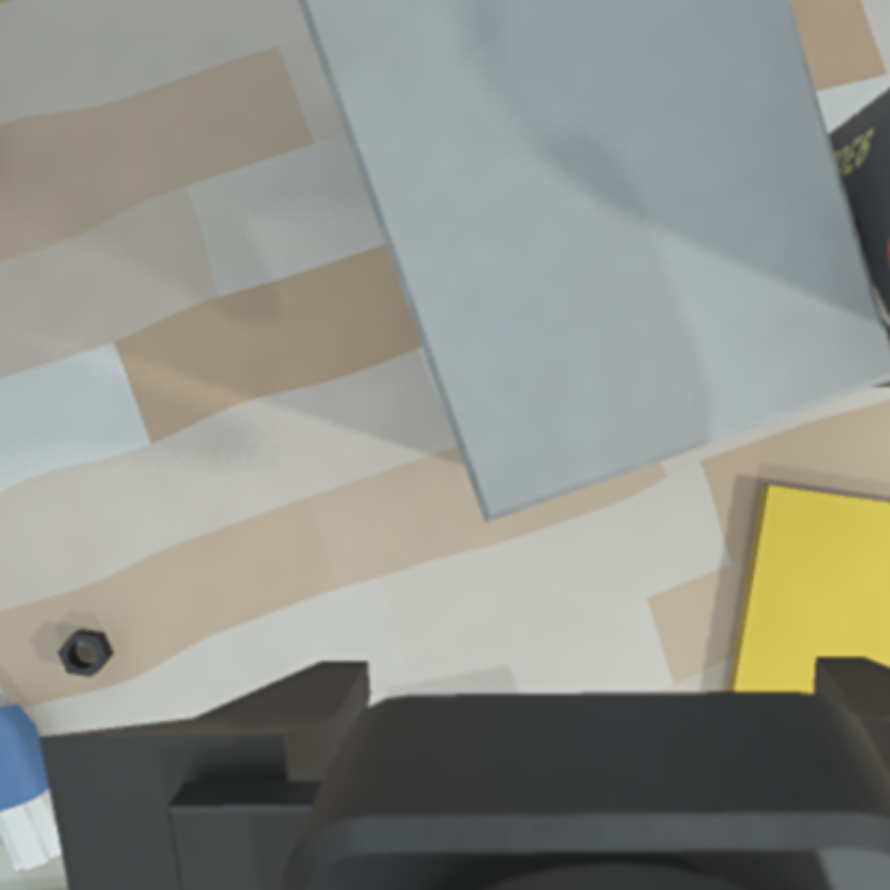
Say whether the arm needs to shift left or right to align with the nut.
Going by the photo, left.
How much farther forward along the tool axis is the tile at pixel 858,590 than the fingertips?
Looks like 7.2 cm.
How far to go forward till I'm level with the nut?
The nut: 5.5 cm.
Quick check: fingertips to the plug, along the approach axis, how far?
The plug: 3.9 cm.
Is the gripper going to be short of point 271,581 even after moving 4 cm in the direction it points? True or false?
True
